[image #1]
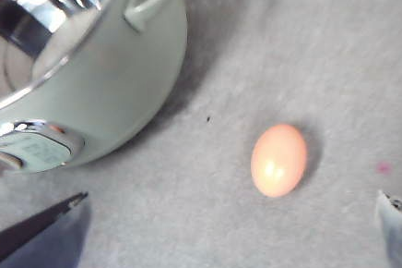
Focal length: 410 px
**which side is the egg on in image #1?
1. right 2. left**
1.

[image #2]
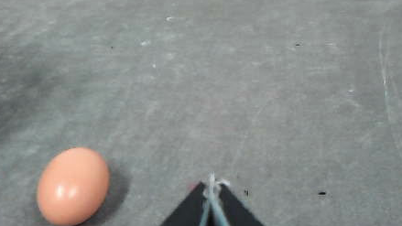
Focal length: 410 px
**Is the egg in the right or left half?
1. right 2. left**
2.

